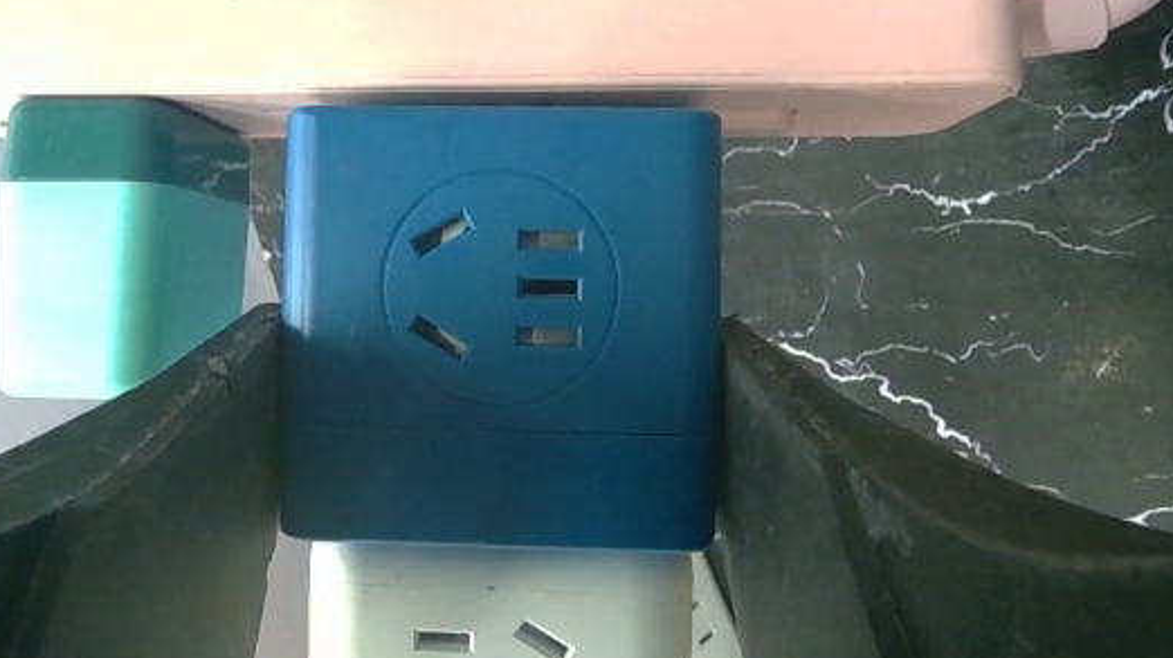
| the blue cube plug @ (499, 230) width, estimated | 0.057 m |
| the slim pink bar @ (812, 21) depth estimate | 0.132 m |
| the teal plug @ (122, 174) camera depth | 0.141 m |
